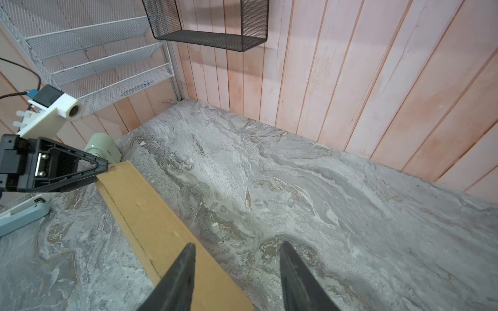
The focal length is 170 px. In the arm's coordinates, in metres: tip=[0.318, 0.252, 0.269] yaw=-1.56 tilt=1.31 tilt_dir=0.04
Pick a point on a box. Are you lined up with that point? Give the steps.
Box: pixel (150, 210)
Going straight down, the gripper lands at: (245, 297)
Gap right in the picture ≈ -0.116 m
Gap up in the picture ≈ 0.084 m
Picture right, in the arm's axes = (cos(yaw), sin(yaw)) = (cos(-1.56), sin(-1.56)) = (0.011, -1.000)
Picture up, in the arm's axes = (-sin(yaw), cos(yaw)) = (1.000, 0.011)
Move = gap right × picture right + gap up × picture up = -0.116 × (0.011, -1.000) + 0.084 × (1.000, 0.011) = (0.083, 0.117) m
New position = tip + move = (0.318, 0.252) + (0.083, 0.117) = (0.401, 0.369) m
Distance to move = √(0.083² + 0.117²) = 0.143 m
Lined up (within 0.02 m)? 0.143 ≥ 0.02, so no
